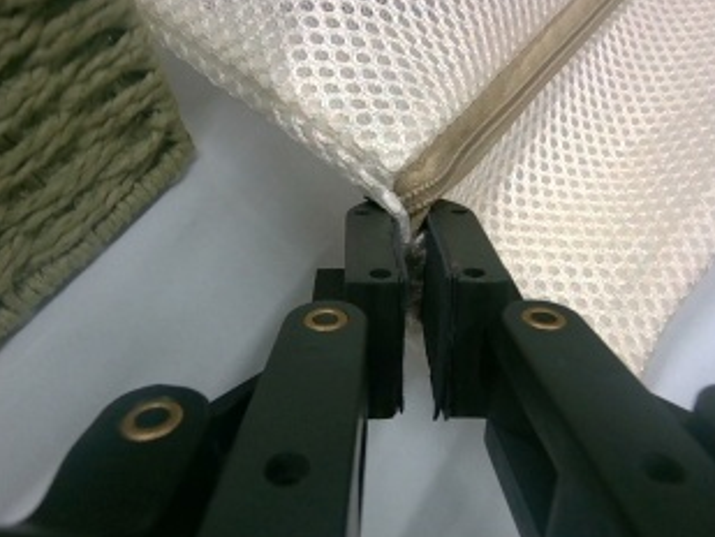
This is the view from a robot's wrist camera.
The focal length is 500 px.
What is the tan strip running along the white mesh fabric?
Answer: A zipper
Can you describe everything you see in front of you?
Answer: My black gripper fingers are closed around the edge of a white mesh fabric item, right at the end of its tan zipper. To the left is the corner of an olive-green piece with a coarse, ropey weave. Both are over a smooth, pale surface.
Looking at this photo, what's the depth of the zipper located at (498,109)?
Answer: 5.1 inches.
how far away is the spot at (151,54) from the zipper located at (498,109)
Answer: 3.3 inches.
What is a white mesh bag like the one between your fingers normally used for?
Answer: Holding laundry in the wash
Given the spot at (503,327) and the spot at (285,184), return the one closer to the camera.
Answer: The spot at (503,327).
